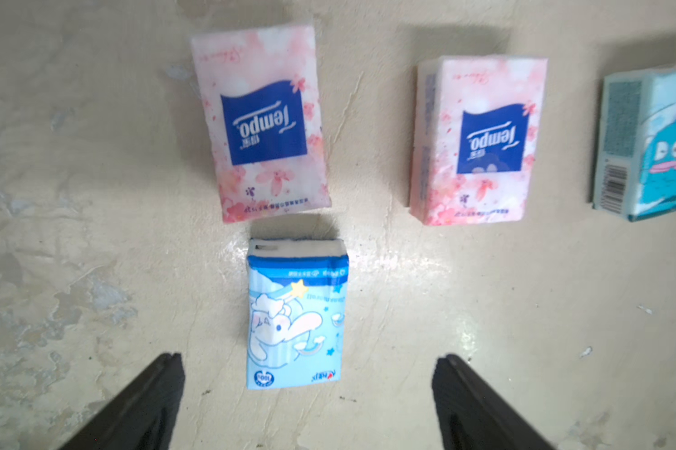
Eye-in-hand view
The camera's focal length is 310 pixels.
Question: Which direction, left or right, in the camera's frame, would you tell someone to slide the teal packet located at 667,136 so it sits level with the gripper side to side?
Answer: left

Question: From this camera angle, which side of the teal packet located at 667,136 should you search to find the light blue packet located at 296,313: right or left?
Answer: left

